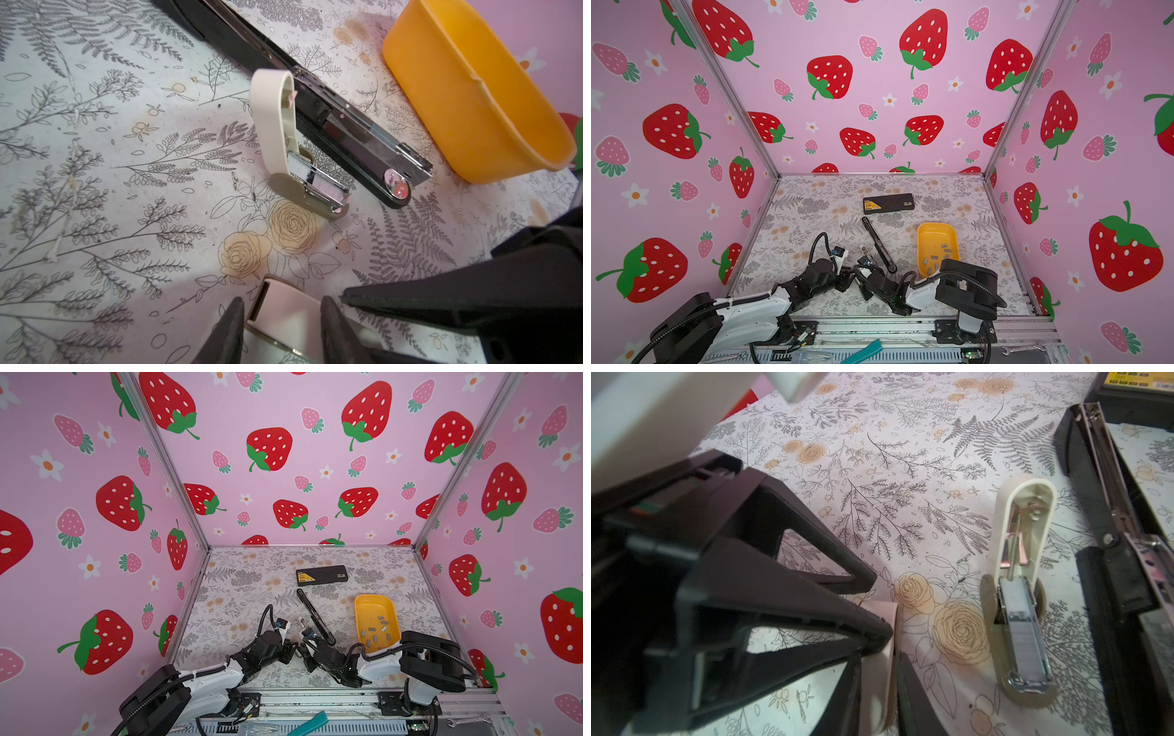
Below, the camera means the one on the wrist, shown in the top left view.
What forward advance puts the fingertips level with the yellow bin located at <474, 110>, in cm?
15.4 cm

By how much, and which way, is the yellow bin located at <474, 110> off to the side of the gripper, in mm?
195 mm to the right

